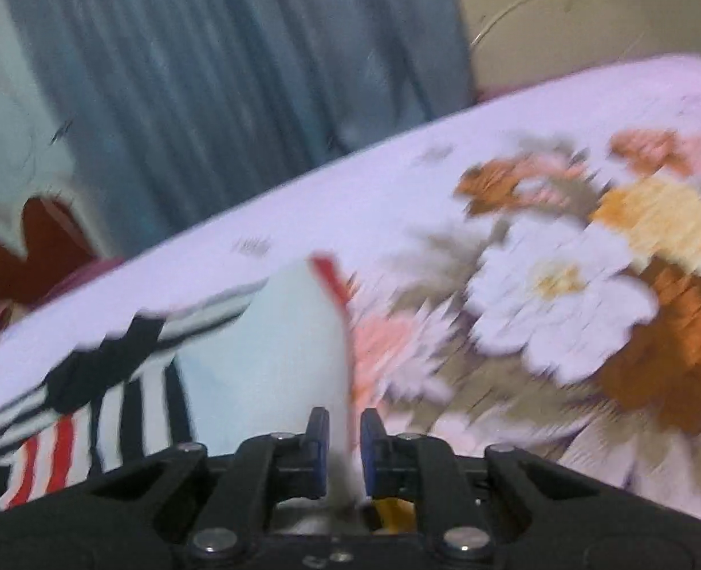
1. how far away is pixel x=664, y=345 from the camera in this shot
0.174 m
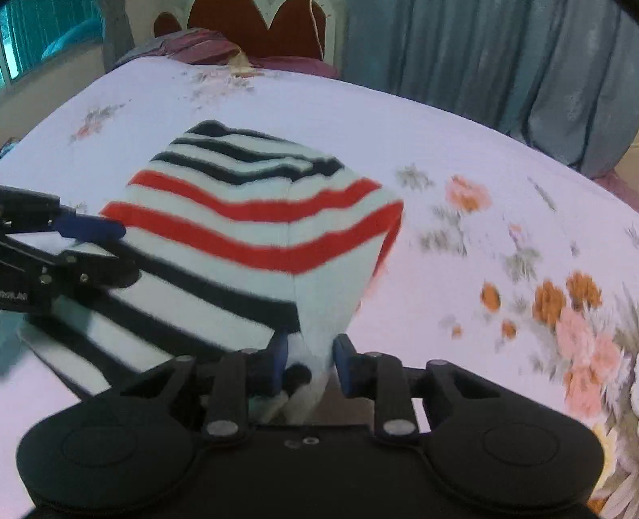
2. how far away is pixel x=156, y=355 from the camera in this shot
0.161 m
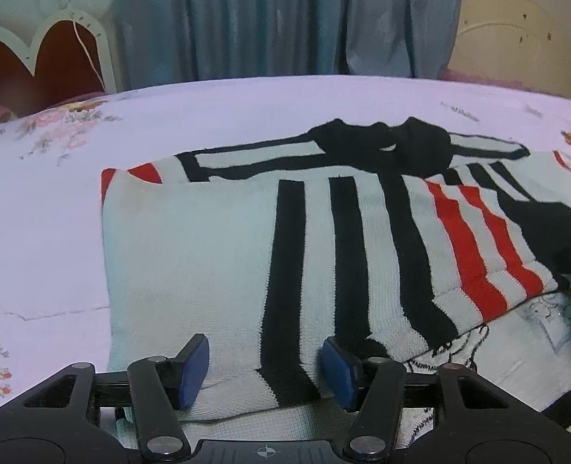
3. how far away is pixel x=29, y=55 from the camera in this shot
1.031 m
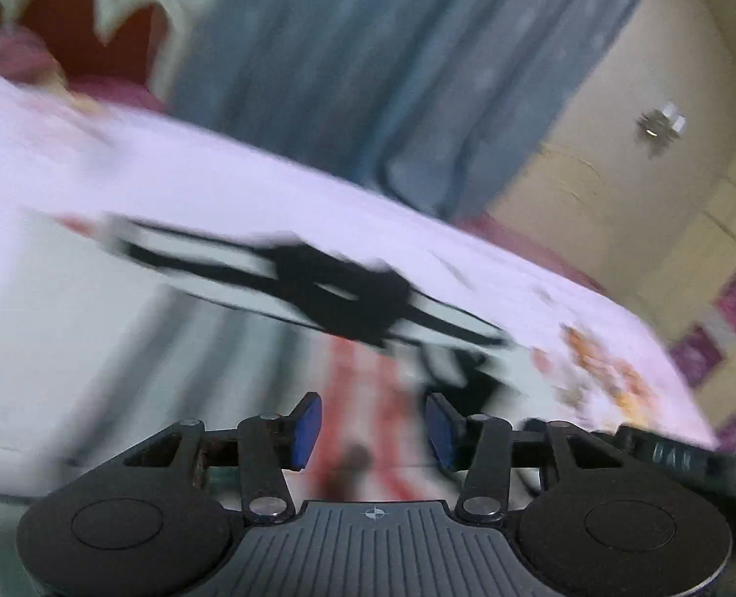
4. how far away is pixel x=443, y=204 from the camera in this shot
1.555 m
